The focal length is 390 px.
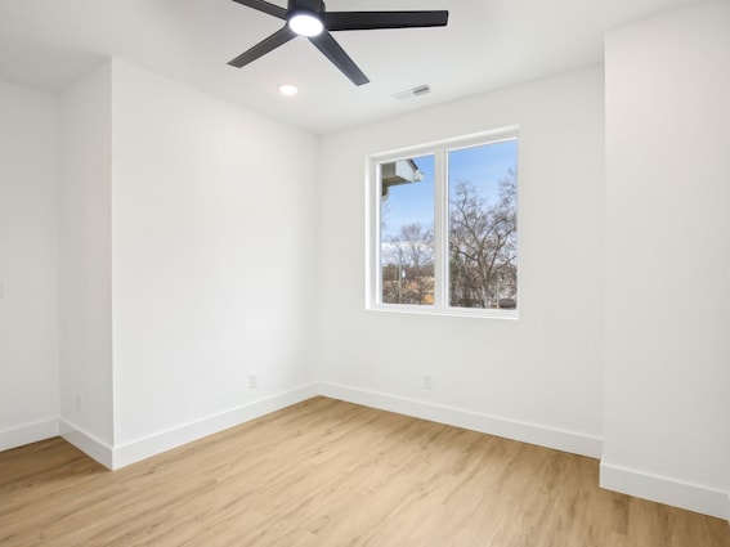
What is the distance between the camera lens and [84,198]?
294 cm

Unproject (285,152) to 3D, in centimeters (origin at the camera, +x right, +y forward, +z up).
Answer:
(-77, 385, 118)

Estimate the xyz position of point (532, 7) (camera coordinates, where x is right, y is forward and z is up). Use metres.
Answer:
(0.91, 2.09, 1.44)

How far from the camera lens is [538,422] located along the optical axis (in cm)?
288

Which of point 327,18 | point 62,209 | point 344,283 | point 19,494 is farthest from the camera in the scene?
point 344,283

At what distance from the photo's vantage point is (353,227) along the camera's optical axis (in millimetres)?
3966

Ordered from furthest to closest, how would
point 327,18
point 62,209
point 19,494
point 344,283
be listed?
1. point 344,283
2. point 62,209
3. point 19,494
4. point 327,18

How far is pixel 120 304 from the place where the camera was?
106 inches

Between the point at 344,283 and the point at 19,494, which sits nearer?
the point at 19,494

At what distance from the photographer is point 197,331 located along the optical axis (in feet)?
10.3

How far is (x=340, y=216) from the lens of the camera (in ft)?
13.3

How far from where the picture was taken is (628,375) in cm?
221

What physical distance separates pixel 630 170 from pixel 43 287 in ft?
13.9

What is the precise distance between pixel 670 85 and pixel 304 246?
3125 millimetres

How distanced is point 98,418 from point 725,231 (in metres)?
4.03

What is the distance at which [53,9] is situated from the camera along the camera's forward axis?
7.14 feet

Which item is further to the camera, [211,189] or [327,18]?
[211,189]

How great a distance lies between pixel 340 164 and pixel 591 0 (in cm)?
251

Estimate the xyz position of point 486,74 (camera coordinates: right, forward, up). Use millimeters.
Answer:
(880, 2805, 1446)

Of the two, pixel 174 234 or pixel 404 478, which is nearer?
pixel 404 478

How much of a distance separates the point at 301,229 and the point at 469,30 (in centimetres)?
236

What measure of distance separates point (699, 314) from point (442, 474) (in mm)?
1745

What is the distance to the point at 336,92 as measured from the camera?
3144 millimetres
